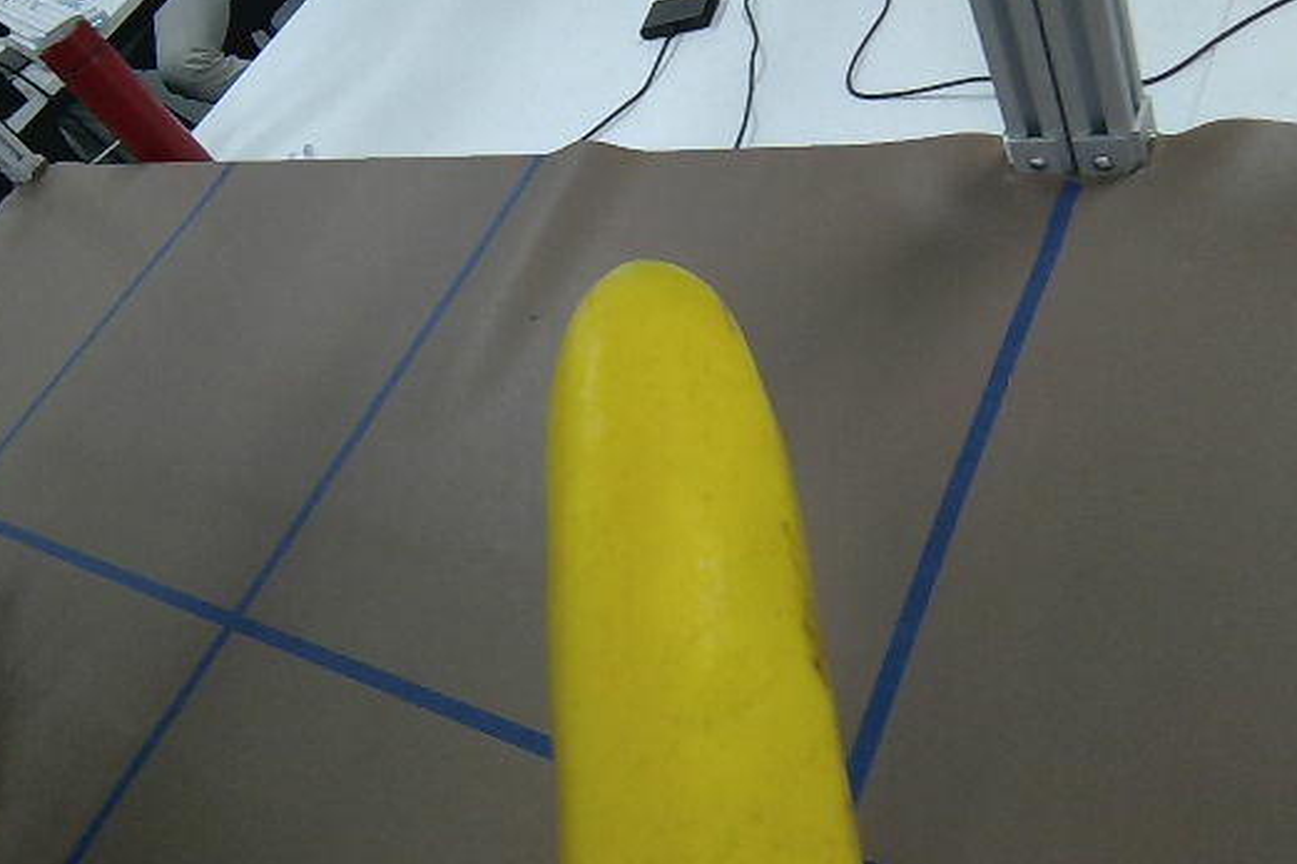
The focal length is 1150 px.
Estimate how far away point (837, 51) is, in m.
0.95
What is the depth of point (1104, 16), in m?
0.52
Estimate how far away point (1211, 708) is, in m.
0.41
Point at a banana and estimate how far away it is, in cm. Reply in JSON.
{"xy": [710, 862], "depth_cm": 12.3}
